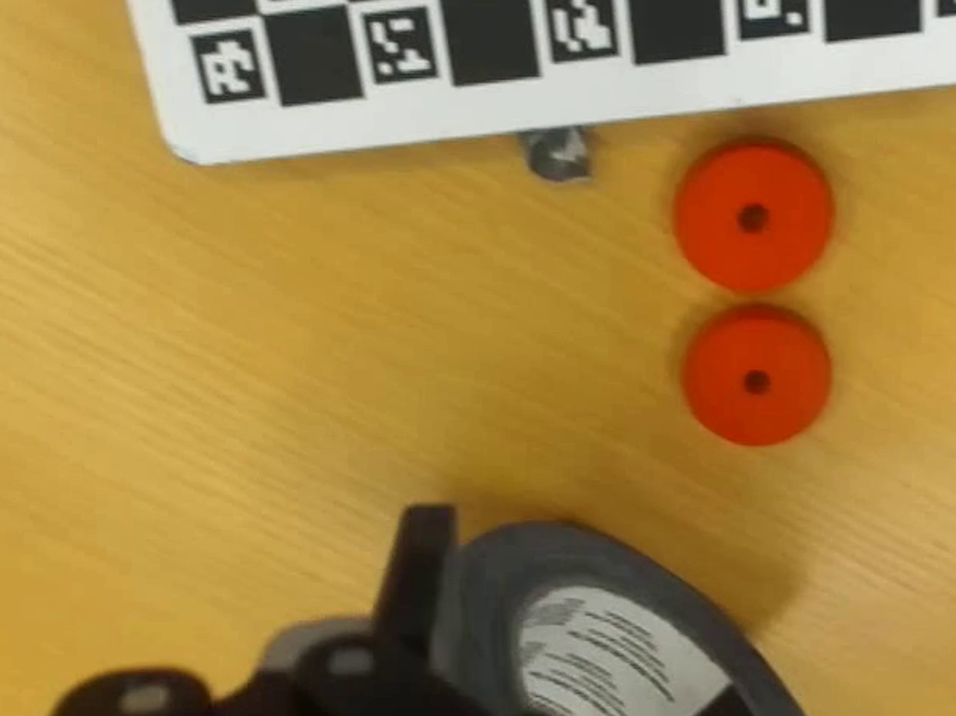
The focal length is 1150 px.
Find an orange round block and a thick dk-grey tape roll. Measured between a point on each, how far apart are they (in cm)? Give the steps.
Orange round block: at (754, 368), depth: about 28.6 cm
Thick dk-grey tape roll: at (580, 638), depth: about 31.1 cm
Gap in the image plane: about 8.4 cm
Depth gap = 31.1 - 28.6 = 2.5 cm
Distance = sqrt(gap in the image plane^2 + depth gap^2) = sqrt(8.4^2 + 2.5^2) = 8.8 cm
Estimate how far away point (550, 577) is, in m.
0.29
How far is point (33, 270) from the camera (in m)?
0.31
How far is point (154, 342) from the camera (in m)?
0.31
